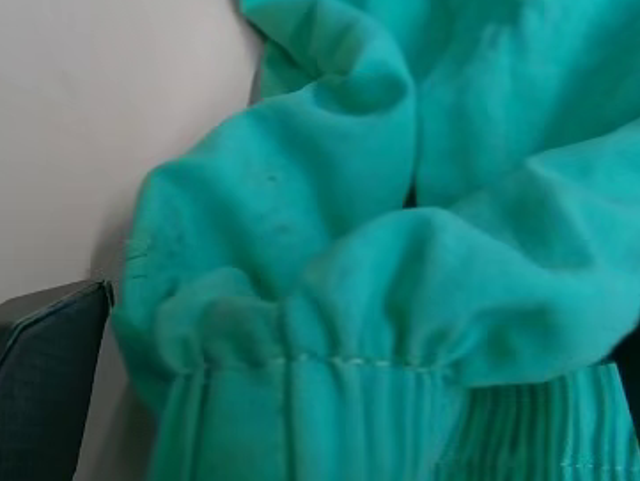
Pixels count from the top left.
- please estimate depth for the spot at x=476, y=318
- about 0.07 metres
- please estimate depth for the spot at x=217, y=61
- about 0.13 metres
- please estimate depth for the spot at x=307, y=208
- about 0.10 metres
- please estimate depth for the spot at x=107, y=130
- about 0.12 metres
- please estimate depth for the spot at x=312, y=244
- about 0.10 metres
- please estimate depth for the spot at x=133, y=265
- about 0.09 metres
